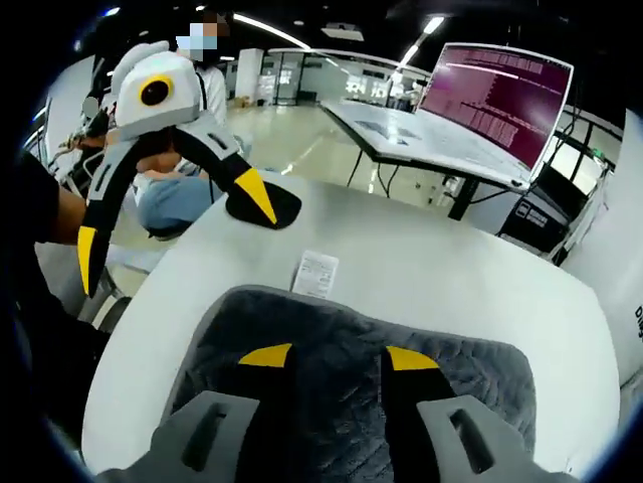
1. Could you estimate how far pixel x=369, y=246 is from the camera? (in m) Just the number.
0.248
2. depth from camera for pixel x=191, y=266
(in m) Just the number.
0.181
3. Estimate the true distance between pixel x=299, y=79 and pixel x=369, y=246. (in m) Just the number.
6.200
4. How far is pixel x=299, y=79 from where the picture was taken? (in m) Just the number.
4.308
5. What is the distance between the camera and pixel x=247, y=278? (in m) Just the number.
0.186
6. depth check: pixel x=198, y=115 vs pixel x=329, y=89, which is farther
pixel x=329, y=89
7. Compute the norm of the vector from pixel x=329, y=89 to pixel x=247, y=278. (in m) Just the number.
6.202
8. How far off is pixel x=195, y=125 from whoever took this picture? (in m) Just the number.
0.128
